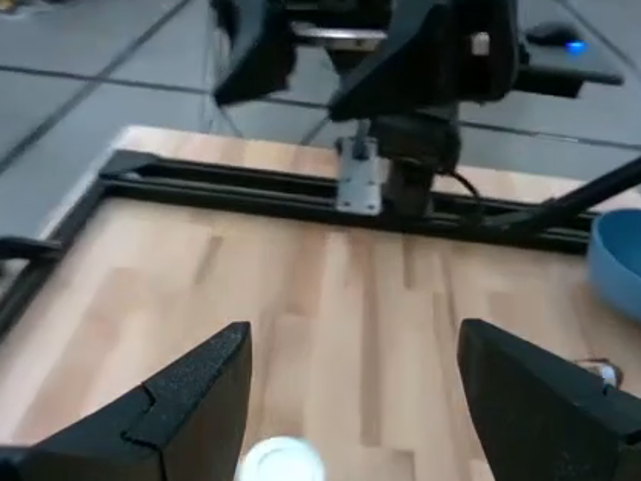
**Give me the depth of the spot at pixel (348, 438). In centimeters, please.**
38.9

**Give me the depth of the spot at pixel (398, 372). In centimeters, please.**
44.3

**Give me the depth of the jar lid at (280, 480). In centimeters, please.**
25.3

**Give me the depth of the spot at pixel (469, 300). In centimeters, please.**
52.2

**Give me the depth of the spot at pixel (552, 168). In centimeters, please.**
249.6

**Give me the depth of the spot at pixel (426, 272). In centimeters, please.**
55.1

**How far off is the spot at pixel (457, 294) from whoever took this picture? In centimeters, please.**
52.9

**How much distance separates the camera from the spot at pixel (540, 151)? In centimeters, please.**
261.4

